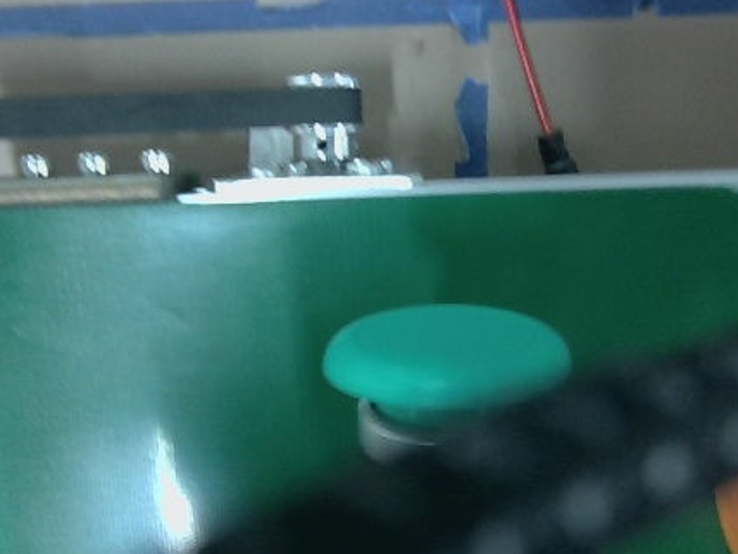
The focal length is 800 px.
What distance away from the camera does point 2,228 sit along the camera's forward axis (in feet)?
0.599

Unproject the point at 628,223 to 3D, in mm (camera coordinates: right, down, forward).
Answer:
(58, -12, 177)

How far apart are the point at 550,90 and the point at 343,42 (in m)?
0.064

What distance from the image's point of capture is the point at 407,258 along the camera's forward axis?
0.180 metres

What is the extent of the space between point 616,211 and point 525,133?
75 millimetres

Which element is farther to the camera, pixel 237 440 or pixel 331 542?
pixel 237 440

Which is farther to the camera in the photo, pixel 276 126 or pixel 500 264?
pixel 276 126

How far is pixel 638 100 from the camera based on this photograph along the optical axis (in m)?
0.243

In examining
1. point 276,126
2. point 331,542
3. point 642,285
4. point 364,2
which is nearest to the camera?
point 331,542

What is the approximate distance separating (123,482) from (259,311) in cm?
5.4

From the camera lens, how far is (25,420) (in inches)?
7.50

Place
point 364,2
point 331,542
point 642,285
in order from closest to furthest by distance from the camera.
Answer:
point 331,542, point 642,285, point 364,2

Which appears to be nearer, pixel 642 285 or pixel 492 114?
pixel 642 285

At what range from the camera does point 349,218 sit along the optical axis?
7.04 inches

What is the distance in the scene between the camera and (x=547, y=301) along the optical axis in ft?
0.593

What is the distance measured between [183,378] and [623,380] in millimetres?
99

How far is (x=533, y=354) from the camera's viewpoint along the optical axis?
0.161 metres

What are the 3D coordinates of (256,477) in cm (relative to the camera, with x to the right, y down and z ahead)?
(-2.7, 4.8, 19.1)

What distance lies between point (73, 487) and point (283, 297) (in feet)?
0.229

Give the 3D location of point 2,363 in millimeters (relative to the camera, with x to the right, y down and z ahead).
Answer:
(-86, 20, 188)

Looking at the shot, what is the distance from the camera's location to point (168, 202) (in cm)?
18.0

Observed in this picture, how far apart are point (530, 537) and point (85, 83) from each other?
19.3 cm

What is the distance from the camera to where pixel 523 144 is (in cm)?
24.6
